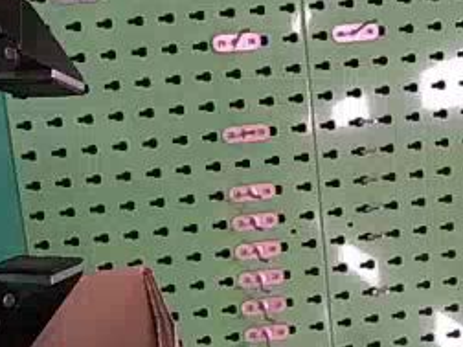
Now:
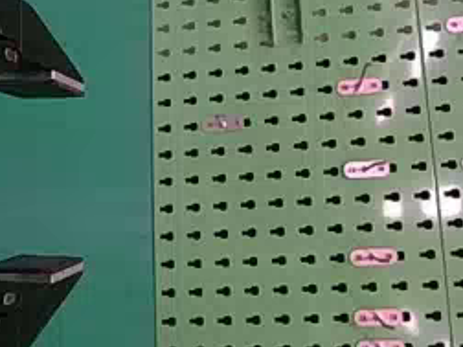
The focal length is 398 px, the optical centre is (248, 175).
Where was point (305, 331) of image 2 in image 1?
[182, 212]
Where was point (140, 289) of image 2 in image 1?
[0, 184]
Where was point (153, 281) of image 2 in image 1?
[14, 175]
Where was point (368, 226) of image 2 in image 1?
[240, 103]
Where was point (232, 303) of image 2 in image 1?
[103, 191]
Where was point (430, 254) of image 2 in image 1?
[301, 127]
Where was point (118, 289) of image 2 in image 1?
out of view
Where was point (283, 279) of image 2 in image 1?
[156, 163]
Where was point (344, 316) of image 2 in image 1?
[219, 194]
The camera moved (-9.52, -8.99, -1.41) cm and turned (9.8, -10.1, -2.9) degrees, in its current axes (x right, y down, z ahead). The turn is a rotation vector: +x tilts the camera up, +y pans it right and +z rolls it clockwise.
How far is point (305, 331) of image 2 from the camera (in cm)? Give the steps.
Match in image 1: (182, 212)
Lens distortion: small
Corrected for the turn = (182, 212) rotated by (-9.8, 10.1, 2.9) degrees = (248, 280)
Parallax in x = 248 - 305 = -57 px
Pixels from centre = 248 - 248 = 0 px
Depth = (focal length * move right - pixels from centre * move ahead) / parallax = (398 * (-9.52) - 0 * (-1.41)) / (-57) = (-3788.96 - 0) / (-57) = -3788.96 / (-57) = 66.5 cm
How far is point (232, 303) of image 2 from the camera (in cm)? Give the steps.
Match in image 1: (103, 191)
Lens distortion: small
Corrected for the turn = (103, 191) rotated by (-9.8, 10.1, 2.9) degrees = (174, 253)
Parallax in x = 174 - 232 = -58 px
Pixels from centre = 174 - 248 = -74 px
Depth = (focal length * move right - pixels from centre * move ahead) / parallax = (398 * (-9.52) - (-74) * (-1.41)) / (-58) = (-3788.96 - 104.34) / (-58) = -3893.3 / (-58) = 67.1 cm
